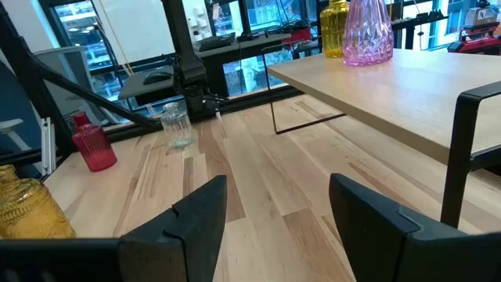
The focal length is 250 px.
Operator: Does the end effector have to travel left to line up with the yellow vase seen at column 335, row 27?
Robot: Nope.
